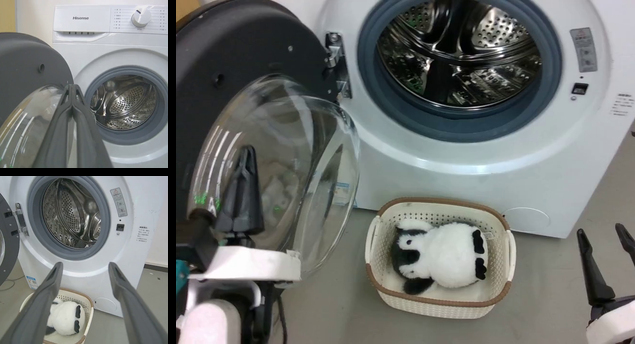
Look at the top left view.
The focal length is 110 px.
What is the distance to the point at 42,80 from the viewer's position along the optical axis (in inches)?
7.69

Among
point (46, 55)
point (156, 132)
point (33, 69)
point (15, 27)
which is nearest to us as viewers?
point (33, 69)

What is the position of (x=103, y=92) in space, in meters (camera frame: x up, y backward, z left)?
(-0.059, -0.841, -0.138)

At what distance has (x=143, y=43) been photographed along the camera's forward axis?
0.386 metres

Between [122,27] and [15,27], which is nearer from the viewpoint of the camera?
[122,27]

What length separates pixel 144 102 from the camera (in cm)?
75.0

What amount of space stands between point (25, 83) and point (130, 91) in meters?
0.744

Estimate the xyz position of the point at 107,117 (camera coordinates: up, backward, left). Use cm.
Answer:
(-24.7, -87.4, -17.2)

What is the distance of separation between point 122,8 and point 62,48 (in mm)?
240

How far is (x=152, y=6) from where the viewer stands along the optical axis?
365mm

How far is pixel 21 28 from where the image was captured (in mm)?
899

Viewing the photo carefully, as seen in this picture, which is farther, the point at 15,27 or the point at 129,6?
the point at 15,27

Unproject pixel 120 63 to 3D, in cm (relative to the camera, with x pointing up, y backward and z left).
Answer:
(7.3, -42.1, -13.0)

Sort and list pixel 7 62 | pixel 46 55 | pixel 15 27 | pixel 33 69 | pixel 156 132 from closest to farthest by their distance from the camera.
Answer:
pixel 7 62 < pixel 33 69 < pixel 46 55 < pixel 156 132 < pixel 15 27

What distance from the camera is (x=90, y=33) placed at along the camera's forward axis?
39.2cm

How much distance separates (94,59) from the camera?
0.410m

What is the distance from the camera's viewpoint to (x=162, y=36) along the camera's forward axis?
378 millimetres

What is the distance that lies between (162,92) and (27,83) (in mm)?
455

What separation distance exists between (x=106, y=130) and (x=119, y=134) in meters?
0.060

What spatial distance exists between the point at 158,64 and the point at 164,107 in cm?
17.0

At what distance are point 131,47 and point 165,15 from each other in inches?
5.72

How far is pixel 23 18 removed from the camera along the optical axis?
2.867 ft

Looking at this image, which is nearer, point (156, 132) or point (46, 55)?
point (46, 55)
